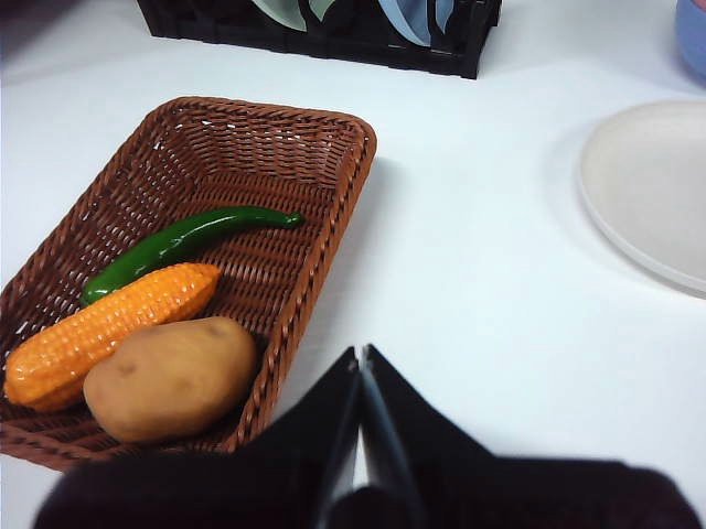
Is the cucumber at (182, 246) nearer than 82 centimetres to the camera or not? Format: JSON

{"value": true}

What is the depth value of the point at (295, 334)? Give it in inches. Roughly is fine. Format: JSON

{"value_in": 11}

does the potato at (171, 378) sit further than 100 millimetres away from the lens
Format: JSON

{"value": true}

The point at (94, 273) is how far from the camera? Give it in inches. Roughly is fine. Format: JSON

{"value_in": 14}

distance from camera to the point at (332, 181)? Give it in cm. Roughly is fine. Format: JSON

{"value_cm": 42}

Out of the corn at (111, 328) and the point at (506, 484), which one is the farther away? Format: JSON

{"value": "corn at (111, 328)"}

